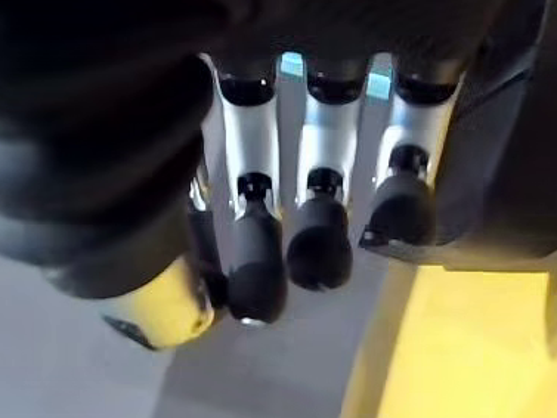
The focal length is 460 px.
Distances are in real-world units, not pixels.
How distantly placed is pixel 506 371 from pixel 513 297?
3.4 centimetres

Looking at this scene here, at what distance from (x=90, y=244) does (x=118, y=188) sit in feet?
0.038

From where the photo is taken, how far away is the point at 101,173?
0.209 feet

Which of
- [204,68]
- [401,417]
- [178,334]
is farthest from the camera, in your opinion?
[401,417]

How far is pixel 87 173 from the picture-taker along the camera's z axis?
63 millimetres

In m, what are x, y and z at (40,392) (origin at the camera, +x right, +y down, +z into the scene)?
(-0.376, 0.289, 0.704)

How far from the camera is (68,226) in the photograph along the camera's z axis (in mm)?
69

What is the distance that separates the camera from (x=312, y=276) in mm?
127

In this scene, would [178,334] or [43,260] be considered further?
[178,334]

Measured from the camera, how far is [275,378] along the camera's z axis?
71.9cm

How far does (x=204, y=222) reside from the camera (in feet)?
0.420

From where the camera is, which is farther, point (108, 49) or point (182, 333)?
point (182, 333)

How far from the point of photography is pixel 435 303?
0.313 metres

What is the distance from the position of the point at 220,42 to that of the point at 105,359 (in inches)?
29.18

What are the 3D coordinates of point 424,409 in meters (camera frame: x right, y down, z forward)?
(0.090, 0.123, 0.274)

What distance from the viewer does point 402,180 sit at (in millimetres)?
138

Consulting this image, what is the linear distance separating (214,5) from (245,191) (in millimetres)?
84

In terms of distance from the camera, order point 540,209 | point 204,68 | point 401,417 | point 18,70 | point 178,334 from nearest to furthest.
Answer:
1. point 18,70
2. point 204,68
3. point 178,334
4. point 540,209
5. point 401,417

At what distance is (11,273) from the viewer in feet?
2.350

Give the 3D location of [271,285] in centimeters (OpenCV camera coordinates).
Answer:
(-0.2, 2.1, 12.8)

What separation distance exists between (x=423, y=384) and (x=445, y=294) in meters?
0.060

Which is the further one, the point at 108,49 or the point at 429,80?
the point at 429,80

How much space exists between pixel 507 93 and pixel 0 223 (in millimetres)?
227
